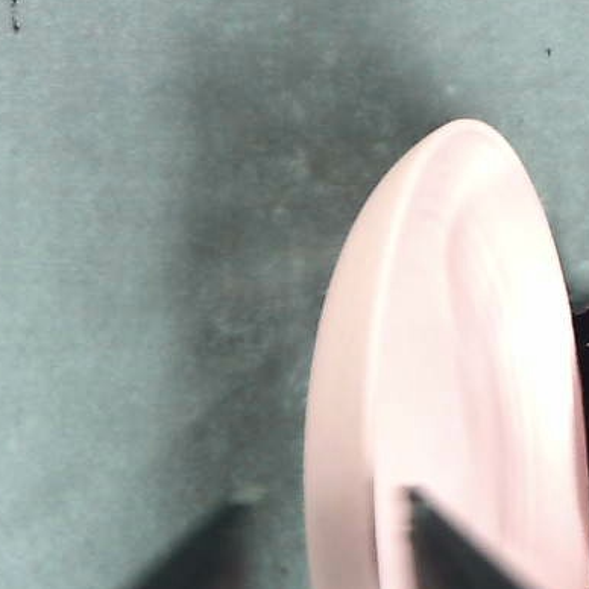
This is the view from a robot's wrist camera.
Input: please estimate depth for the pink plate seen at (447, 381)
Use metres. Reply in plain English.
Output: Looks like 0.216 meters.
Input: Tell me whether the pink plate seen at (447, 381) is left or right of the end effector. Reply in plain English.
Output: For the pink plate seen at (447, 381), it's right.
